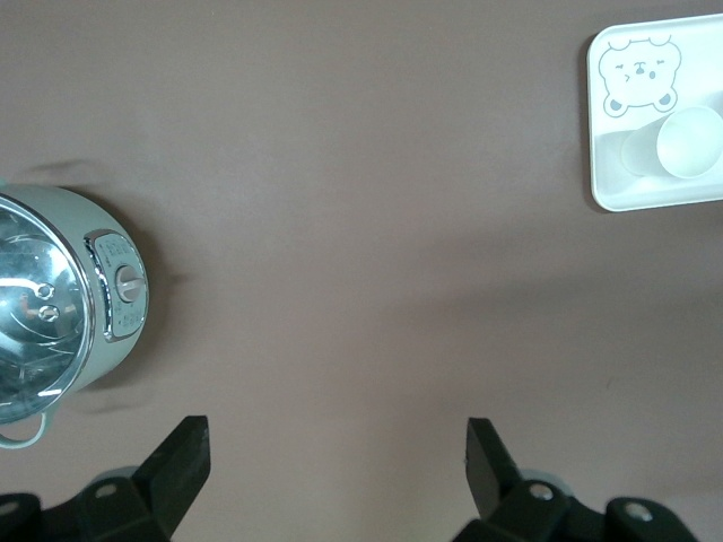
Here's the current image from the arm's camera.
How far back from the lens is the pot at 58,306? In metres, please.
0.493 m.
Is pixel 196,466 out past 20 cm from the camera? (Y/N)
N.
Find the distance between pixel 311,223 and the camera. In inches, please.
21.9 in.
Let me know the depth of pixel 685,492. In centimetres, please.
62.5 cm.
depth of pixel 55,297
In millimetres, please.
489 mm.
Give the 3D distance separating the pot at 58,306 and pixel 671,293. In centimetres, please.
76.5 cm.
